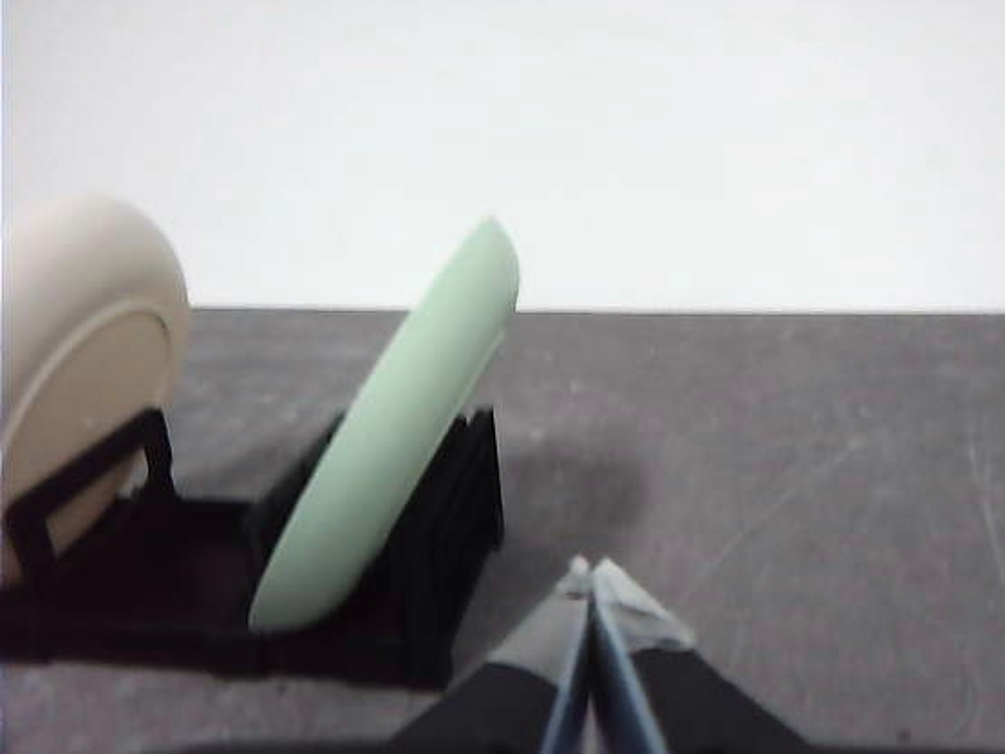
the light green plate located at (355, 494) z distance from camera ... 26 centimetres
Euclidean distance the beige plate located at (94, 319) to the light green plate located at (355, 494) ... 16 centimetres
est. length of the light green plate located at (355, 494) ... 17 centimetres
